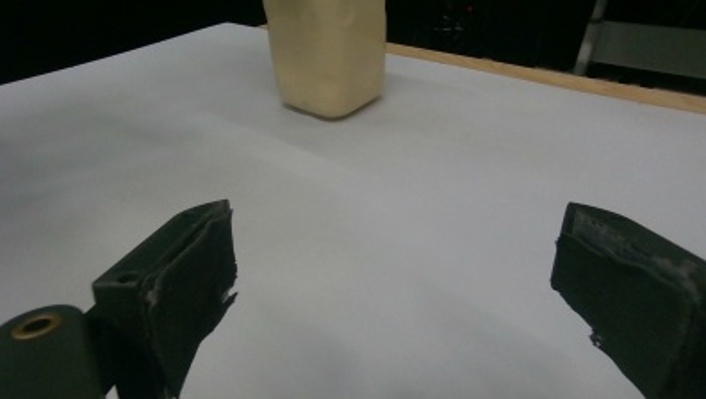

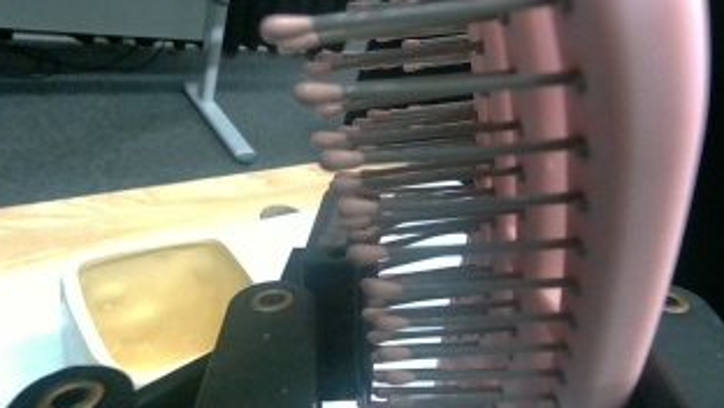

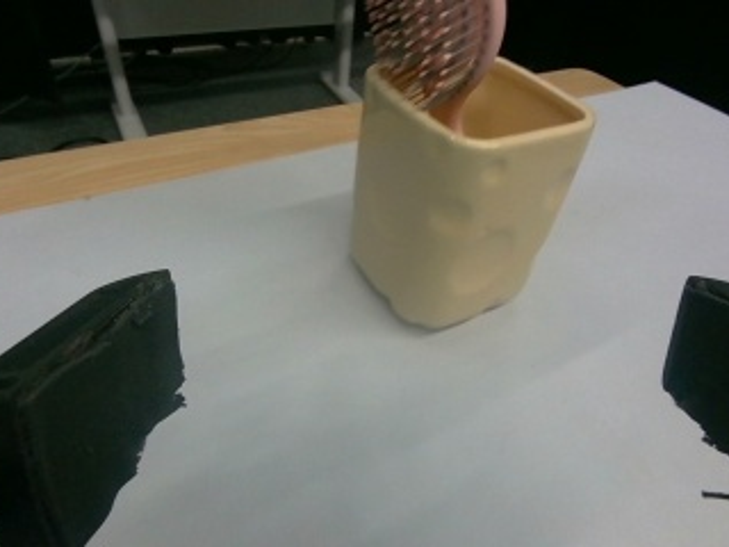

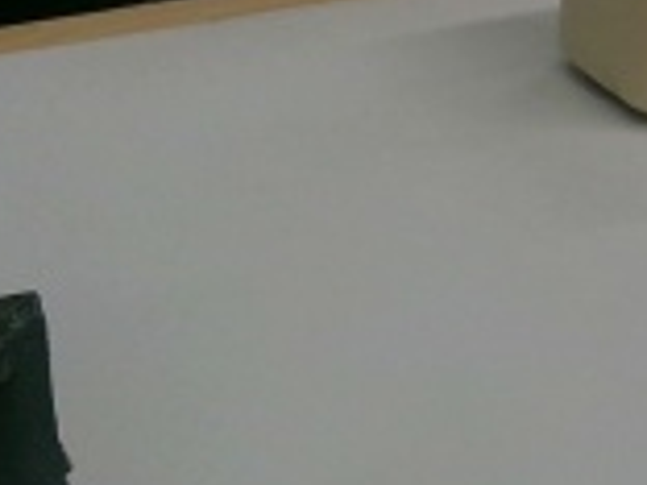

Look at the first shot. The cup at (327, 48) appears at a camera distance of 30.1 cm.
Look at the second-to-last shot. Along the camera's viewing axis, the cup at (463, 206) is 19.4 cm out.
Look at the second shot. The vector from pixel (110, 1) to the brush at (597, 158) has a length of 172.2 cm.
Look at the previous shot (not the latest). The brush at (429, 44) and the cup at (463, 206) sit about 6.2 cm from each other.
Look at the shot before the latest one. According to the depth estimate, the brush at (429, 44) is 18.5 cm from the camera.
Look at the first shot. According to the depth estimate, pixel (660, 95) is 40.0 cm from the camera.
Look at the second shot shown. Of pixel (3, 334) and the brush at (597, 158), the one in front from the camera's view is the brush at (597, 158).
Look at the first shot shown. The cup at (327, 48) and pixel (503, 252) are 19.9 cm apart.
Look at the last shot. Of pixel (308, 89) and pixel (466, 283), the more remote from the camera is pixel (308, 89).
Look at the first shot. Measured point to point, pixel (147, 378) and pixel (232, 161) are 25.1 cm apart.
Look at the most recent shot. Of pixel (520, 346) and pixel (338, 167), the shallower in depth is pixel (520, 346).
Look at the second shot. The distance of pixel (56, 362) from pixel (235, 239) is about 16.4 cm.
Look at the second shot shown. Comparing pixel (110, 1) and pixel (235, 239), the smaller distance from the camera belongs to pixel (235, 239).
